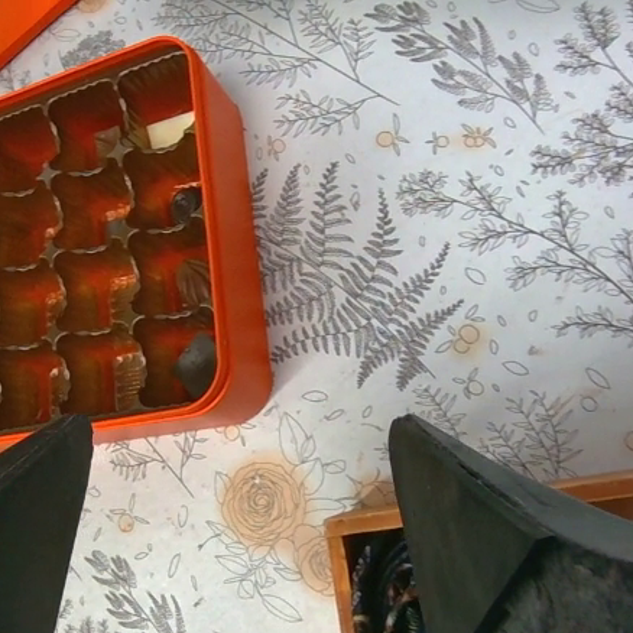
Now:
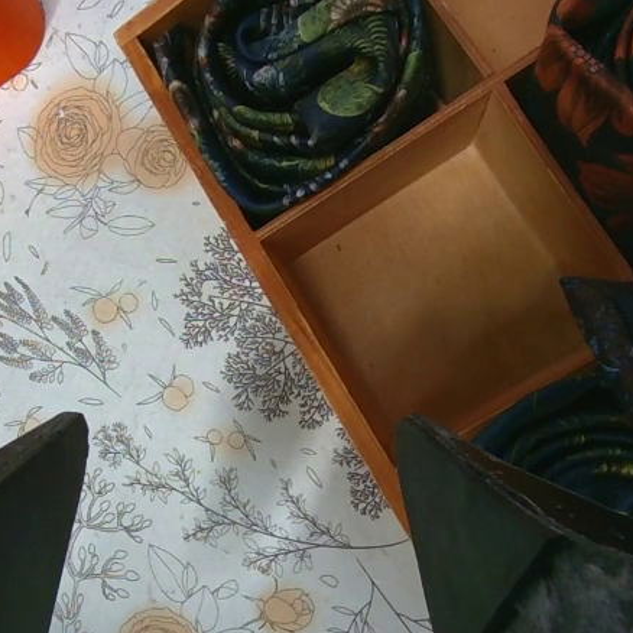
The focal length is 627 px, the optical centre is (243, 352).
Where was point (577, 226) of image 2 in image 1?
out of view
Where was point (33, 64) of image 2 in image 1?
[249, 423]
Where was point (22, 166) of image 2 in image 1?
[209, 506]
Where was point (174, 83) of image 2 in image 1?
[358, 616]
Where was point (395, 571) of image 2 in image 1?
out of view
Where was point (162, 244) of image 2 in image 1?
out of view
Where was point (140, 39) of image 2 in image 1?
[344, 538]
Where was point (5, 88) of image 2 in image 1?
[218, 431]
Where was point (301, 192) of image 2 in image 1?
out of view
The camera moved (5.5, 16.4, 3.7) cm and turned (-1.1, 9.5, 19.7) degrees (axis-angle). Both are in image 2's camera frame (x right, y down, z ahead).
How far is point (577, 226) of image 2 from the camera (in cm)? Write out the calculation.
Match in image 1: out of view, so can't triangulate
Depth ≈ 18.1 cm
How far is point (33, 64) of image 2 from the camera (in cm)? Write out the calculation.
Match in image 1: (249, 423)
Lens distortion: small
With the camera's turn undone = (249, 423) rotated by (1.1, -9.5, -19.7) degrees = (168, 423)
Disparity in y = 423 - 64 = 359 px
Pixels from centre = 423 - 352 = 71 px
Depth = (focal length × move down - pixels from centre × move ahead) / disparity = (627 × 16.4 - 71 × 3.7) / 359 = (10282.8 - 262.7) / 359 = 10020.1 / 359 = 27.9 cm
